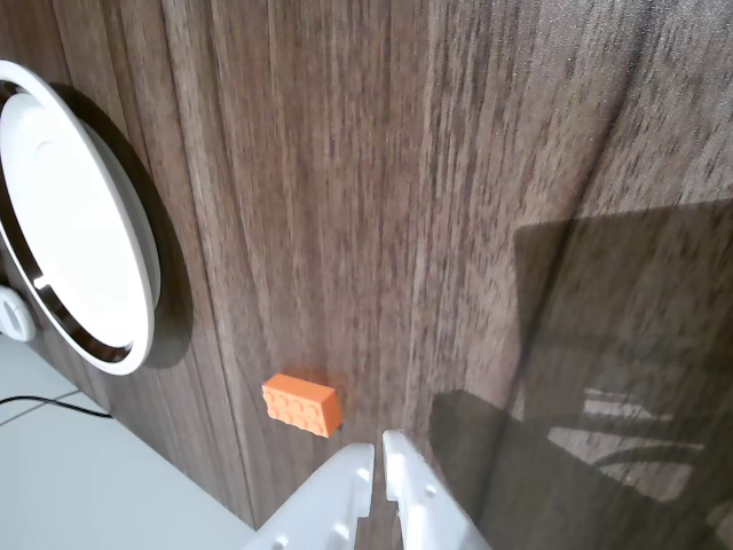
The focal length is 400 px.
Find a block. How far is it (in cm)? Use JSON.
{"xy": [306, 406], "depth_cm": 16.9}
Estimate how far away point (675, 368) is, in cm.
9.1
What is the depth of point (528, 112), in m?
0.088
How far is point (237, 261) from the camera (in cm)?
17.6
